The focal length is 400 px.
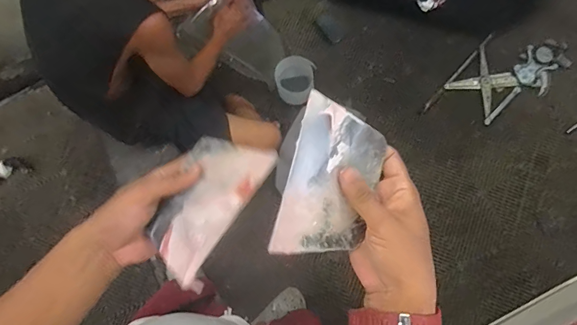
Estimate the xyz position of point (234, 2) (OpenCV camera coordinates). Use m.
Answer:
(-0.176, -0.522, 1.296)

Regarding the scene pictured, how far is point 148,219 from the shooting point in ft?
1.336

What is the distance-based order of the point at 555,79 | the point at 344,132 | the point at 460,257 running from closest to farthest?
the point at 344,132
the point at 460,257
the point at 555,79

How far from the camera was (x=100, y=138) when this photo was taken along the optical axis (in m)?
1.571

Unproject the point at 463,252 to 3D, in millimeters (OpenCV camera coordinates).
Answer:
(622, 318, 1405)

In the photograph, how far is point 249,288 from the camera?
1.413m

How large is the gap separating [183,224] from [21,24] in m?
1.481

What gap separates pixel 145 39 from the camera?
2.965 ft

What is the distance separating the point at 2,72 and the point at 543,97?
220.1 cm

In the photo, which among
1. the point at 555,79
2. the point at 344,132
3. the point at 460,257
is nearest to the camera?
the point at 344,132

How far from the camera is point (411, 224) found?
353 mm

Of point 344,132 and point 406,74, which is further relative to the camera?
point 406,74

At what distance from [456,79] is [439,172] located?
38.1 centimetres

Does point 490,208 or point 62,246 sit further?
point 490,208

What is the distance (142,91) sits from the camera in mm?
1037

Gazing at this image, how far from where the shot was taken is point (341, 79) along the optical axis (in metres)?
1.643

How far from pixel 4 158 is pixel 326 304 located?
4.448 ft

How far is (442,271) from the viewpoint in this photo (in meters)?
1.340

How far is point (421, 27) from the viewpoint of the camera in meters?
1.581

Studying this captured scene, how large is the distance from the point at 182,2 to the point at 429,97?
987 millimetres

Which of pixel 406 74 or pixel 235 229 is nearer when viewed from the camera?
pixel 235 229

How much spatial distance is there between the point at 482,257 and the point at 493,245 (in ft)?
0.198

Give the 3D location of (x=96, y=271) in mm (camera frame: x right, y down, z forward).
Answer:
(-195, 110, 402)
